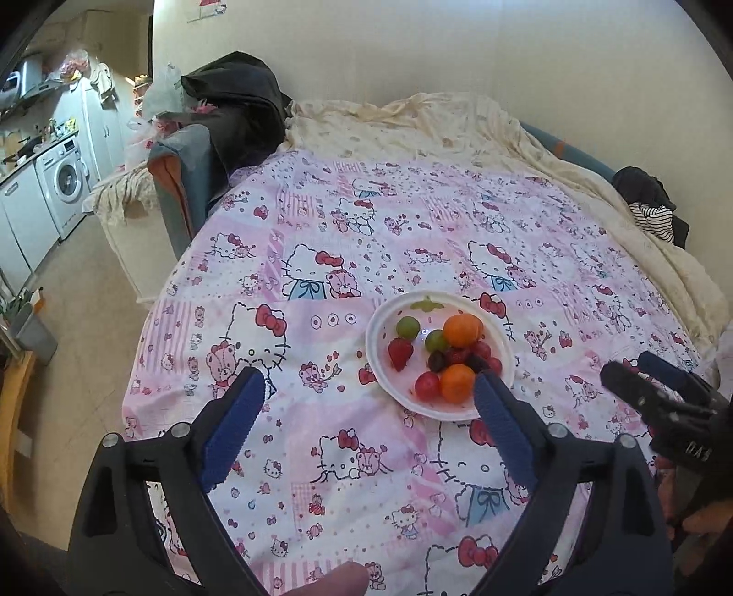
The distance between the lens and the surface at column 391, row 53 is 1.138 m.
The camera depth at the surface at column 364, row 115 is 1.231 m.
The distance between the lens and the surface at column 368, row 103 is 1.219 m.
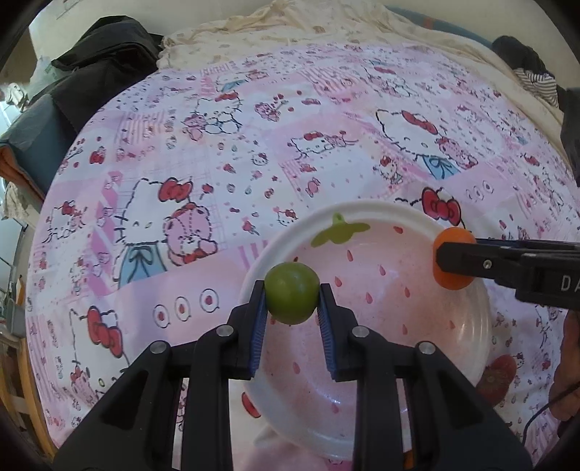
The distance between the lens and the surface at column 179, row 270 is 0.154 m.
The camera depth at the surface at column 364, row 157 is 0.216 m.
The distance between the lens and the surface at column 440, row 222 is 0.175 m.
